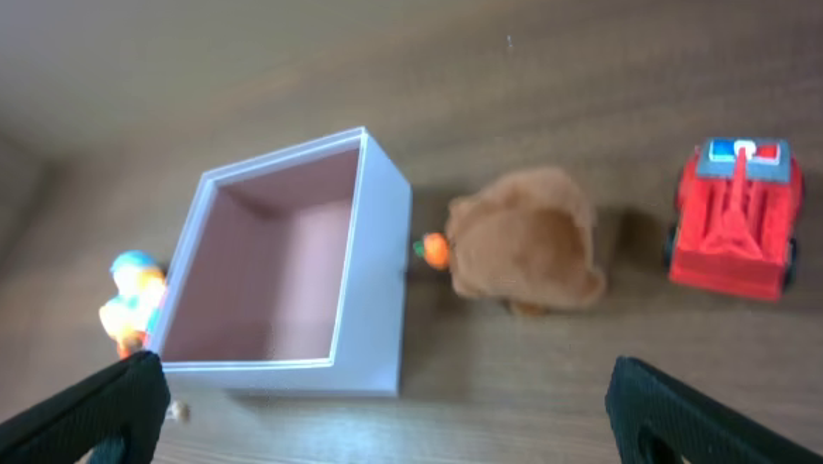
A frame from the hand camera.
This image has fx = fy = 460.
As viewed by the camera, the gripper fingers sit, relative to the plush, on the left.
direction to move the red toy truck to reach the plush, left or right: left
